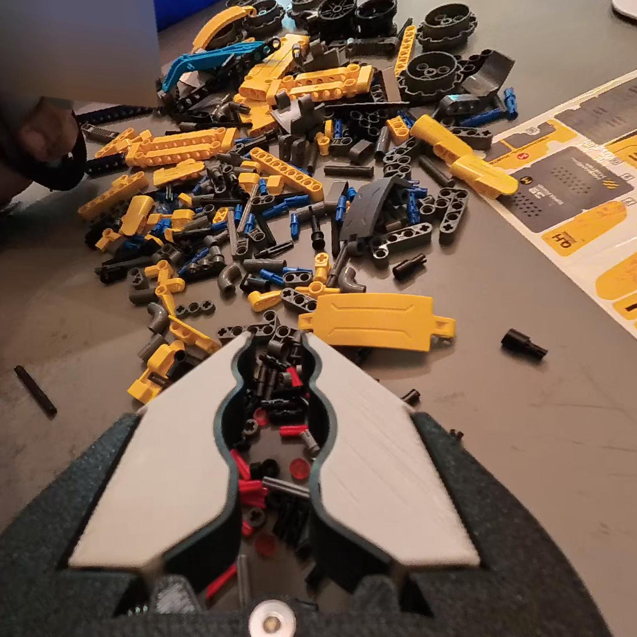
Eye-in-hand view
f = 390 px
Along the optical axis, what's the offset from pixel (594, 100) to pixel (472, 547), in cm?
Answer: -19.5
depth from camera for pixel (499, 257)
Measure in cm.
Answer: 20.5
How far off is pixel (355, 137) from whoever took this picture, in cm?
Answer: 27.7
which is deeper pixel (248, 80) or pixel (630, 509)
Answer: pixel (248, 80)
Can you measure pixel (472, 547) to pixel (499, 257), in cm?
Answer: 16.7
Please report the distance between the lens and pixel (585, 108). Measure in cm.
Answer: 25.6
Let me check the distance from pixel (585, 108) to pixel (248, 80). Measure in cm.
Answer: 22.1
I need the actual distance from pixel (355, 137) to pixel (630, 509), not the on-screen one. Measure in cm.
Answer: 24.2
